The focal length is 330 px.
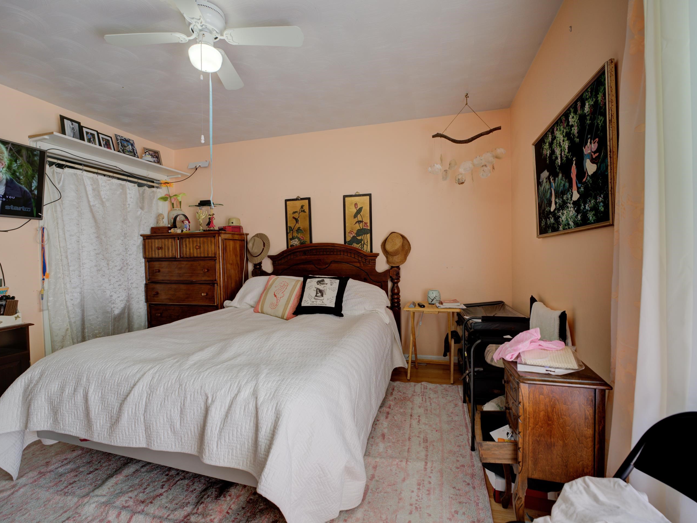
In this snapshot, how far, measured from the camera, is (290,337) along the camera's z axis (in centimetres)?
197

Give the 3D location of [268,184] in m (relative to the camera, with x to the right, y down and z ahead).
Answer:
(-0.93, -0.89, 3.81)

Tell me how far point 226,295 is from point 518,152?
3121 mm

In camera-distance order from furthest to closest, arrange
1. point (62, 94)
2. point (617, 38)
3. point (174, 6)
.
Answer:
point (62, 94)
point (174, 6)
point (617, 38)

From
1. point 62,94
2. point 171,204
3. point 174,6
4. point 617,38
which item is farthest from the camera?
point 171,204

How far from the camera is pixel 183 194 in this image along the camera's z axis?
3724 mm

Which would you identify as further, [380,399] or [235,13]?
[380,399]

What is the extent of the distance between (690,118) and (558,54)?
1.31m

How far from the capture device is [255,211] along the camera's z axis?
387 centimetres

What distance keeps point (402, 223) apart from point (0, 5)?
3.09 m

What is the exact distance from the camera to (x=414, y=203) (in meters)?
3.37

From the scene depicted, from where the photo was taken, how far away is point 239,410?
51.6 inches

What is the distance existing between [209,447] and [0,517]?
1080 mm

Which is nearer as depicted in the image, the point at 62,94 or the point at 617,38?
the point at 617,38

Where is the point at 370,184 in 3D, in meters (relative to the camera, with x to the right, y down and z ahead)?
(0.24, -0.82, 3.48)

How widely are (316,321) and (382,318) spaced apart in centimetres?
58

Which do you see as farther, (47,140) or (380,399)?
(47,140)

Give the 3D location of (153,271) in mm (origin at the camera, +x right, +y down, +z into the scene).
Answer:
(-2159, 111, 3666)

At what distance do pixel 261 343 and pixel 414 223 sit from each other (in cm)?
210

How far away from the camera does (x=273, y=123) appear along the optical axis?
3400 mm

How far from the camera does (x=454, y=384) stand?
111 inches

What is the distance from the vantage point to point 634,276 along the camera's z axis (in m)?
1.03

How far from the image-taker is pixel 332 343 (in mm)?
1896
